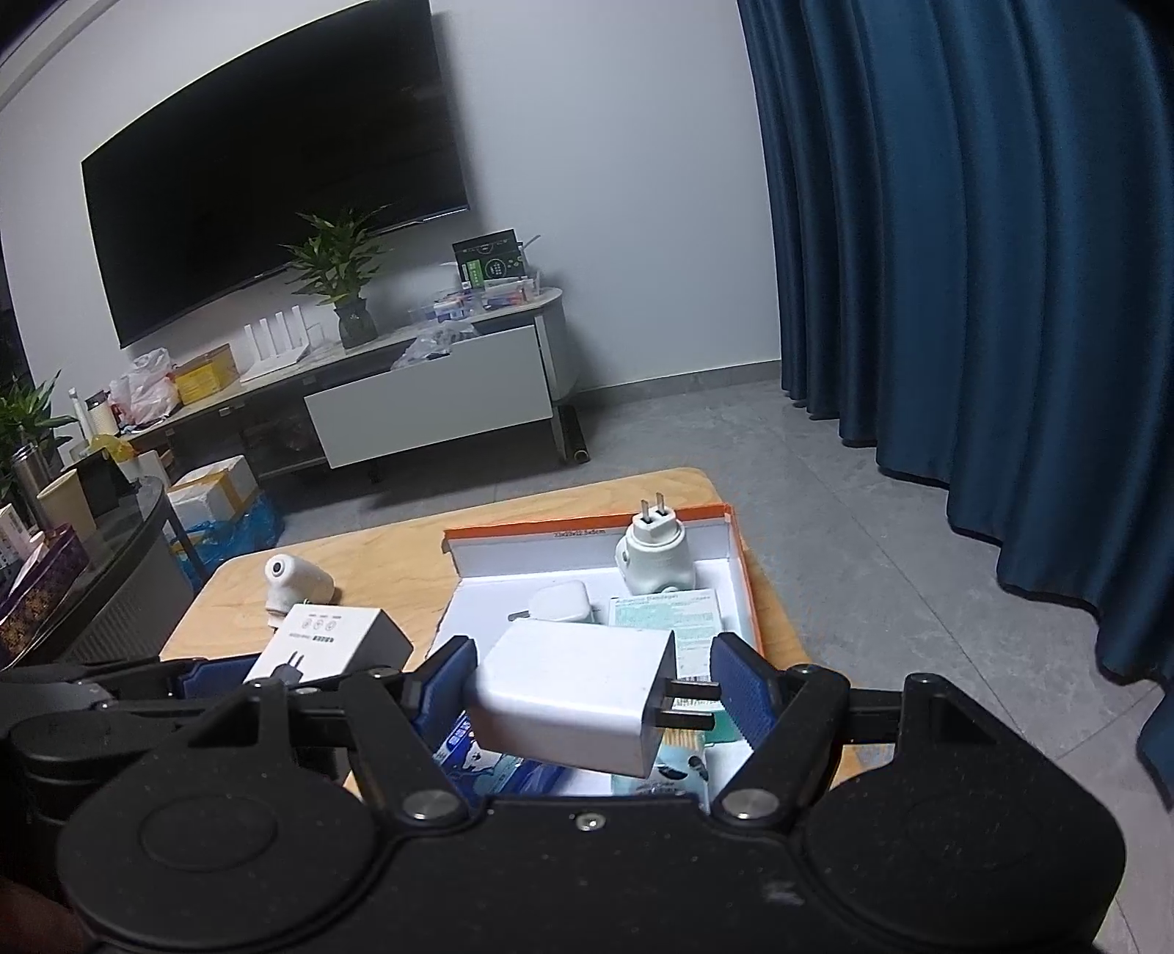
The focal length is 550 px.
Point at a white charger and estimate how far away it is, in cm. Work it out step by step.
Pixel: (571, 696)
Edges: (467, 687), (672, 705)
Size in the image = √((672 − 467)² + (705 − 687)²) = 206 px
Physical size ≈ 4.6 cm
Depth = focal length × physical size ÷ size in the image = 550 × 4.6 ÷ 206 = 12.3 cm
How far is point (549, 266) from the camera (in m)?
1.584
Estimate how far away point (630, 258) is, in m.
1.582
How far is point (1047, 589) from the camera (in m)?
0.700
